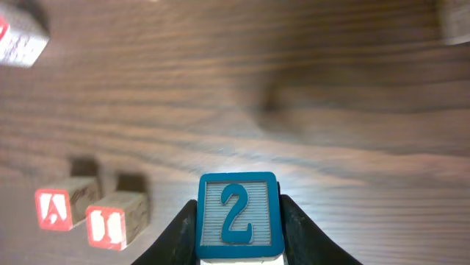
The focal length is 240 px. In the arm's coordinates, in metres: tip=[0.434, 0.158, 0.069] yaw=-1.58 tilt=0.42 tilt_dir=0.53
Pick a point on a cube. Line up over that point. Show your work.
Cube: at (64, 198)
Where the gripper would land: (232, 218)
Error right in the picture: about -0.138 m
Error up in the picture: about -0.020 m (as if seen from straight overhead; perspective puts the point's pixel above the landing spot)
Picture right, in the arm's axes = (cos(yaw), sin(yaw)) = (cos(-1.58), sin(-1.58)) = (-0.009, -1.000)
Picture up, in the arm's axes = (-sin(yaw), cos(yaw)) = (1.000, -0.009)
Move = error right * picture right + error up * picture up = -0.138 * (-0.009, -1.000) + (-0.020) * (1.000, -0.009) = (-0.019, 0.138) m
Target = tip + move = (0.434, 0.158) + (-0.019, 0.138) = (0.415, 0.296) m
Distance to move = sqrt((-0.019)^2 + 0.138^2) = 0.139 m
Already lined up (within 0.02 m)? 0.139 >= 0.02, so no
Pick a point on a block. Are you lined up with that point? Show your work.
Block: at (118, 216)
Where the gripper would land: (232, 218)
Error right in the picture: about -0.092 m
Error up in the picture: about -0.029 m
Picture right, in the arm's axes = (cos(yaw), sin(yaw)) = (cos(-1.58), sin(-1.58)) = (-0.009, -1.000)
Picture up, in the arm's axes = (-sin(yaw), cos(yaw)) = (1.000, -0.009)
Move = error right * picture right + error up * picture up = -0.092 * (-0.009, -1.000) + (-0.029) * (1.000, -0.009) = (-0.028, 0.092) m
Target = tip + move = (0.434, 0.158) + (-0.028, 0.092) = (0.406, 0.250) m
Distance to move = sqrt((-0.028)^2 + 0.092^2) = 0.096 m
Lined up (within 0.02 m)? 0.096 >= 0.02, so no
